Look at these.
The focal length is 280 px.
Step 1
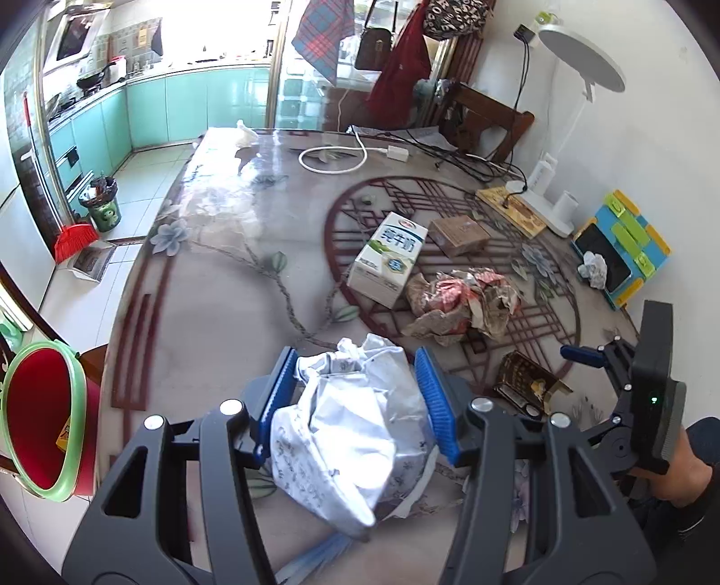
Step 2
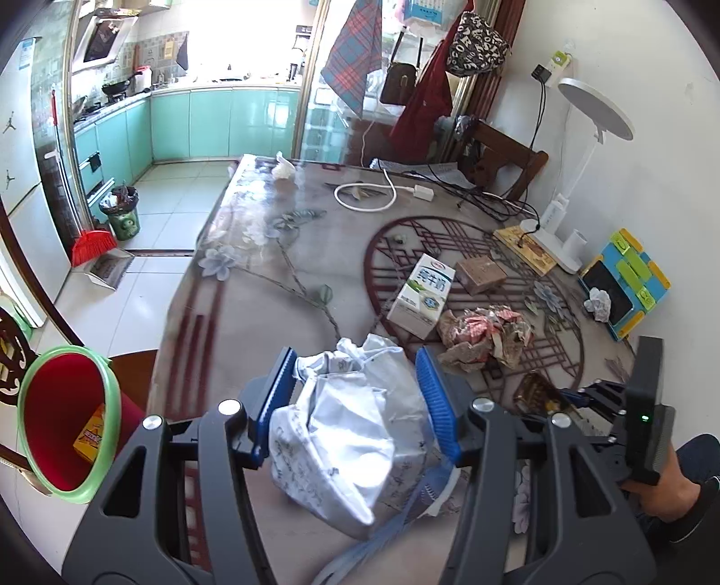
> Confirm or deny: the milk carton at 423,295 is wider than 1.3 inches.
yes
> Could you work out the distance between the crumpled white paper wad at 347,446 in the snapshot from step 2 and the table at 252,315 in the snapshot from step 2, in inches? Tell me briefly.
Just about 9.6 inches.
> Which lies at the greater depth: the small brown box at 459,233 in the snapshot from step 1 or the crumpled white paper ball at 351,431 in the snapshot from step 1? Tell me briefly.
Probably the small brown box.
